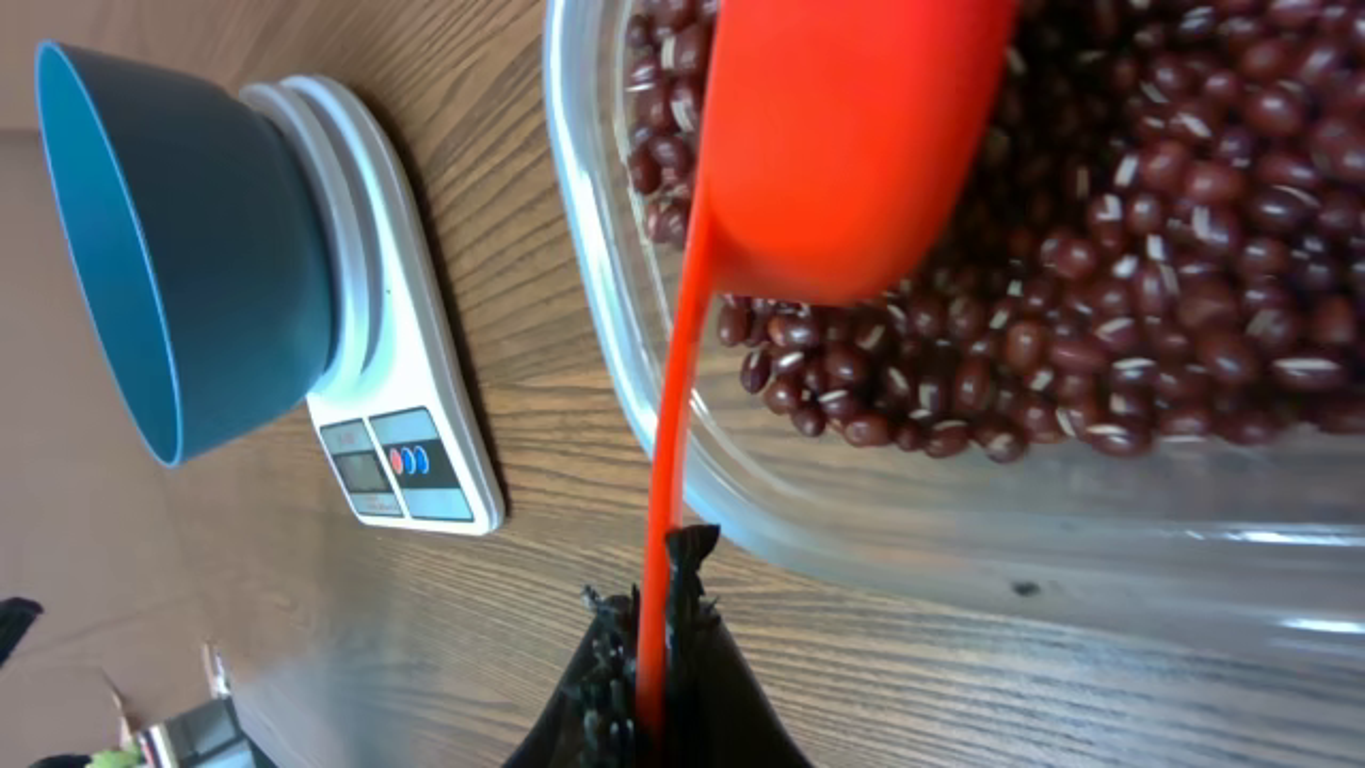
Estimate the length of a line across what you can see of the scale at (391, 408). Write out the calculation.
Actual size ≈ 21.2 cm
Edges: (293, 77), (429, 530)
Size in the image = √((429 - 293)² + (530 - 77)²) = 473 px
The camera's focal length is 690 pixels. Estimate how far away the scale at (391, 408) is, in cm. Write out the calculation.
Depth = focal length × actual size / size in the image = 690 × 21.2 / 473 = 30.9 cm
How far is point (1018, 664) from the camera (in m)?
0.162
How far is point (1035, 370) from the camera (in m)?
0.102
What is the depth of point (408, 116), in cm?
29.1
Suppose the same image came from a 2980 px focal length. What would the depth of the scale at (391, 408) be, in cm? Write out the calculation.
Depth = focal length × actual size / size in the image = 2980 × 21.2 / 473 = 133.6 cm
